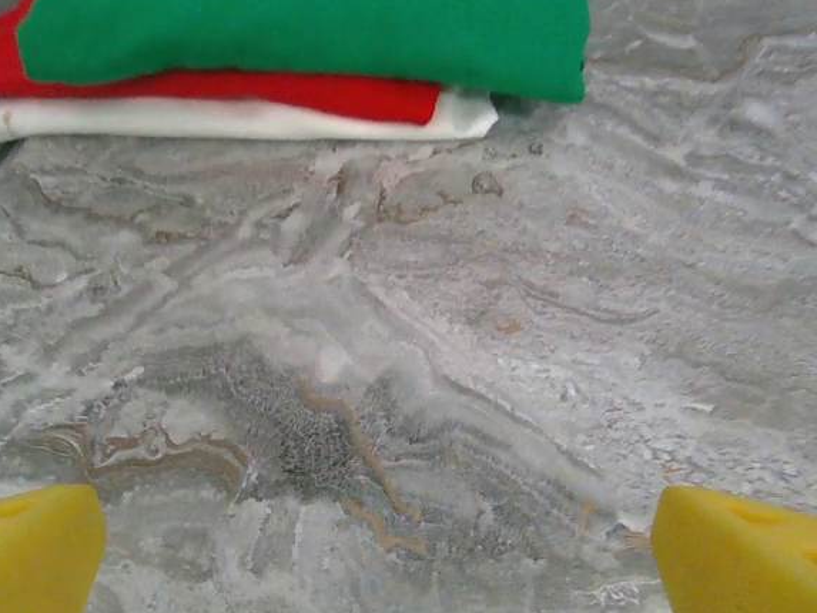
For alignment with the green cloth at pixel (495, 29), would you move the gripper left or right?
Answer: Right.
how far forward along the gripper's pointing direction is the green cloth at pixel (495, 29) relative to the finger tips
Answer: Approx. 7.6 in.
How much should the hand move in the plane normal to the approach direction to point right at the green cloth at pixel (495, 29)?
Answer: Right: 2.0 in and up: 3.0 in.
